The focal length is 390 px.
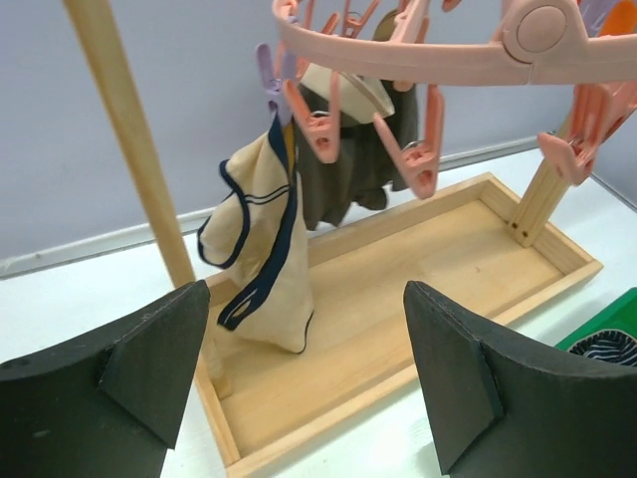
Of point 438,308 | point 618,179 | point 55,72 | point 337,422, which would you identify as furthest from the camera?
point 618,179

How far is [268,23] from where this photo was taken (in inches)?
19.36

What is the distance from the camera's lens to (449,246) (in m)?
0.630

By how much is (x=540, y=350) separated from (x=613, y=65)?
0.132m

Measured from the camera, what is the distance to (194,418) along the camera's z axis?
43.9cm

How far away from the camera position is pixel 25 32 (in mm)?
405

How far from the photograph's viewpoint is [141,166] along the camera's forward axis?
0.685ft

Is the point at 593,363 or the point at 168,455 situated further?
the point at 168,455

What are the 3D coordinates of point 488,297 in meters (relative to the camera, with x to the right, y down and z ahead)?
(0.244, 0.077, 0.568)

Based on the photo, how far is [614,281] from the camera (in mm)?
610

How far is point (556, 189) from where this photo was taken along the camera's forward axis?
1.811ft

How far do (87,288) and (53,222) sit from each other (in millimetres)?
119

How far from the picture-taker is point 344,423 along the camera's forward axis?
429 millimetres

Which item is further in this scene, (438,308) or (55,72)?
(55,72)

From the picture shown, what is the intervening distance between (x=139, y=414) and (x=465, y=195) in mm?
665

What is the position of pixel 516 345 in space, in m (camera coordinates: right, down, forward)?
(0.042, 0.022, 0.083)

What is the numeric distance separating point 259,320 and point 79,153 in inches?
13.32
